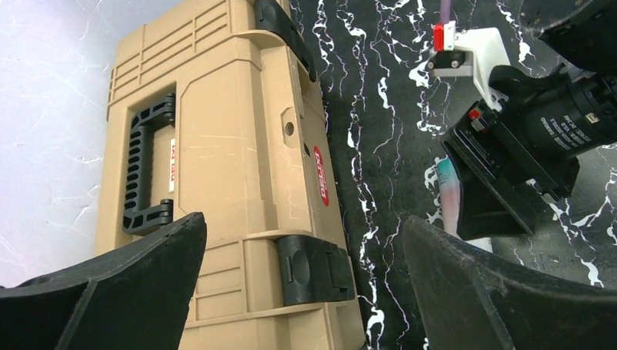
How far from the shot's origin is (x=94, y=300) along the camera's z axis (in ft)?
0.23

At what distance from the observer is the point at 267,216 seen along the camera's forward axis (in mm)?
260

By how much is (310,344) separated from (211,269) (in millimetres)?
91

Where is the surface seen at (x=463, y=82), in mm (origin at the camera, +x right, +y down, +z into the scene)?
(202, -120, 431)

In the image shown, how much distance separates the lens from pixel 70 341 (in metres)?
0.06

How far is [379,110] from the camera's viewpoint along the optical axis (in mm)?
474

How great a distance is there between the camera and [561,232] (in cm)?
33.7

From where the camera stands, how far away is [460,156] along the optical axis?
255 mm

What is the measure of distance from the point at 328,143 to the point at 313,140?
8.0 cm

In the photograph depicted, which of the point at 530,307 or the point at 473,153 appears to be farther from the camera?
the point at 473,153

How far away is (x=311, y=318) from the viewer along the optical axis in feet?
0.79

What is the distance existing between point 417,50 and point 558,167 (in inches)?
11.33

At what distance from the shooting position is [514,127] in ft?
0.80

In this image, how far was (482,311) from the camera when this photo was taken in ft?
0.26

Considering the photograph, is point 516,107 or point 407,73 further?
point 407,73

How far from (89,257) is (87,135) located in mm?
144

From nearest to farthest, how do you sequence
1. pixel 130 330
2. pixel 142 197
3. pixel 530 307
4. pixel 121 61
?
pixel 530 307 → pixel 130 330 → pixel 142 197 → pixel 121 61

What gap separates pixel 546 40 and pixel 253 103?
217 mm

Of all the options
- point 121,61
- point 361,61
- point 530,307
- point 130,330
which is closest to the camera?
point 530,307

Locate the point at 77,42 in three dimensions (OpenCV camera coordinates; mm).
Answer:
(-282, -161, 400)

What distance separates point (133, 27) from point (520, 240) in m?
0.56

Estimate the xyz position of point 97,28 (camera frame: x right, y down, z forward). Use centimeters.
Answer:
(-27.1, -18.8, 42.3)

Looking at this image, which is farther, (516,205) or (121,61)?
(121,61)
